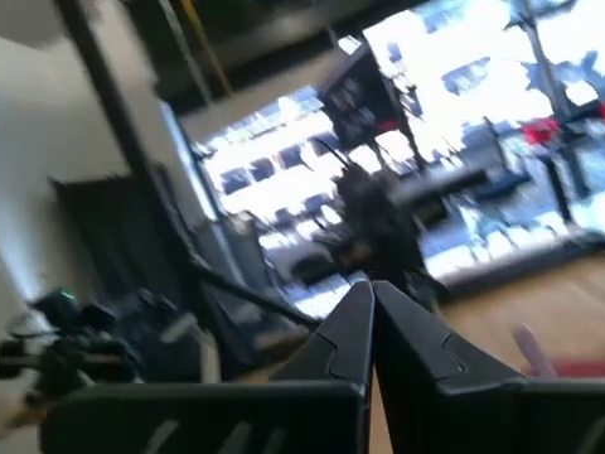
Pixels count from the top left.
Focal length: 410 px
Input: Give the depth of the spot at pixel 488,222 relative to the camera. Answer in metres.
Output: 3.39
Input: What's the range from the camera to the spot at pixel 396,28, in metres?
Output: 3.33
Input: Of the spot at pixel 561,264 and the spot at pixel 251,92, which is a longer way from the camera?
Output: spot at pixel 251,92
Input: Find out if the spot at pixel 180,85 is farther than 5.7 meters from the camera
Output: Nope.
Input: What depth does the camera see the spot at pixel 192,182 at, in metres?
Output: 3.76
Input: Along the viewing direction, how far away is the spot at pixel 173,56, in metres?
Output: 3.65
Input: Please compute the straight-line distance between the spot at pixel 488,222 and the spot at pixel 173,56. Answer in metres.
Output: 3.09
